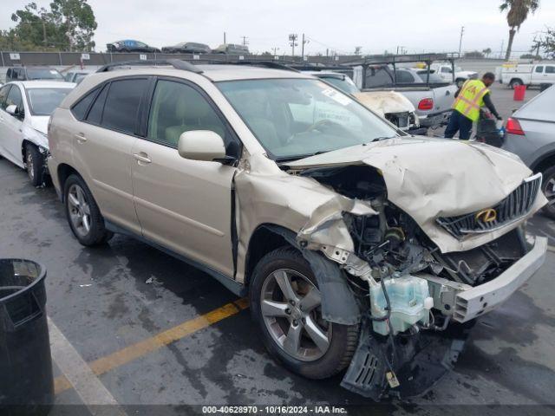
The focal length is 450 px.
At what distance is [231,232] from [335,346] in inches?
40.8

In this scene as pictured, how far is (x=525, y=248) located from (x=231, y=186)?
6.63 feet

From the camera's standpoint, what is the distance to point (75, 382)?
284 cm

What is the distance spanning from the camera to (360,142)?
352 centimetres

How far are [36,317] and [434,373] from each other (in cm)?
219

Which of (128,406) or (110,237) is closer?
(128,406)

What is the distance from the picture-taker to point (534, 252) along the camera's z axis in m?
2.90

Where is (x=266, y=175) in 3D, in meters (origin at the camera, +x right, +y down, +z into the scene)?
(-0.07, -0.21, 2.86)

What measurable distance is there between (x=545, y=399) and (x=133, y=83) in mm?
3922

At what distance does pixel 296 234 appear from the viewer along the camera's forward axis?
8.71 ft

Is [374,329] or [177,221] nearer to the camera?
[374,329]

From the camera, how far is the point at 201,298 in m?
3.87

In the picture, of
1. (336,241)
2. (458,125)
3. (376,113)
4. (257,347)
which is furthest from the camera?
(458,125)

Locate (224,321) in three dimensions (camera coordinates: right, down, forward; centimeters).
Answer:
(-42, 89, 351)

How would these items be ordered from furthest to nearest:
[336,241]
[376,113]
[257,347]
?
[376,113], [257,347], [336,241]

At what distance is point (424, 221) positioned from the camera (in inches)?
95.4

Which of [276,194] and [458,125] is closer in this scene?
[276,194]

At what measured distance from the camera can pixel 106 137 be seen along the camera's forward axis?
162 inches

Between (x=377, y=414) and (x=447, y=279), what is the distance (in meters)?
0.88

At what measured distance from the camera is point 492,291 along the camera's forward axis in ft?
7.84

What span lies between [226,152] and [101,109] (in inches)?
76.0

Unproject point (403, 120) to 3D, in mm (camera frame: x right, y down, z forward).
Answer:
(2391, -1651, 8523)

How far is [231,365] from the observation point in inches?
118
